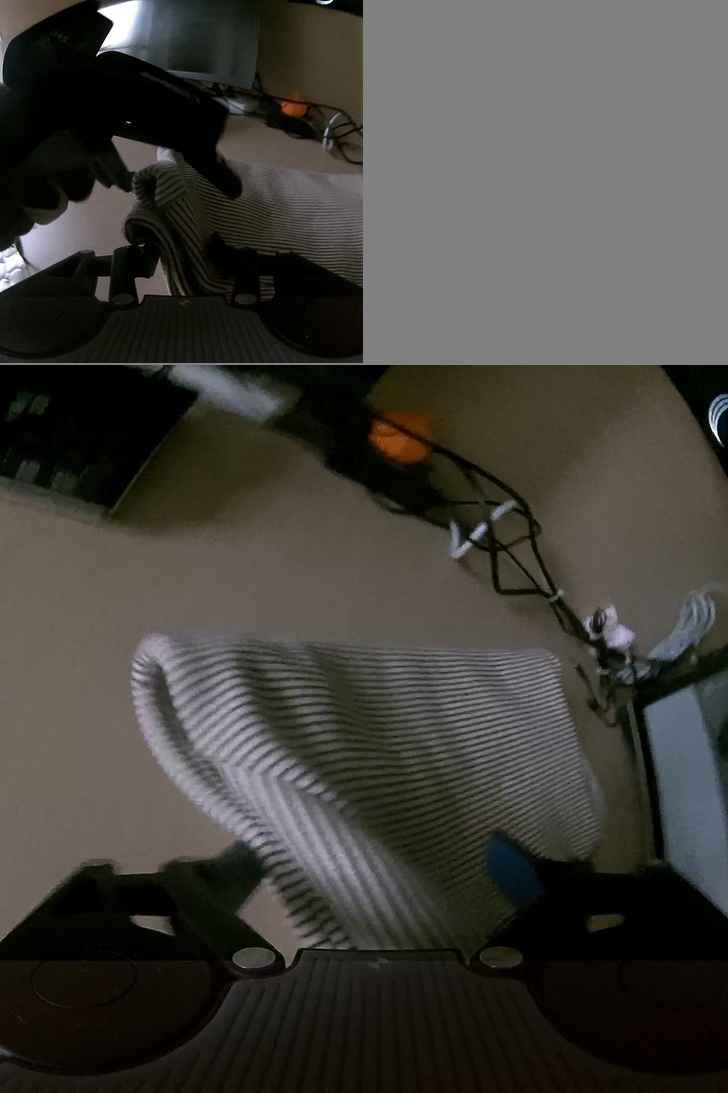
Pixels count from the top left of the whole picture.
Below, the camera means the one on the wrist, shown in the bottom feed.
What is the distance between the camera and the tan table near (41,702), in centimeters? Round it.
It's 14 centimeters away.
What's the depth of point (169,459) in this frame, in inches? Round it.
That's 9 inches.
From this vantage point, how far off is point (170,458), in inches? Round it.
The camera is 9 inches from point (170,458).
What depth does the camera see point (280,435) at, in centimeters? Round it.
29 centimeters.
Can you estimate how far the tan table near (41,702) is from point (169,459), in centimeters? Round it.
I get 19 centimeters.
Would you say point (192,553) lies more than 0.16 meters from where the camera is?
Yes
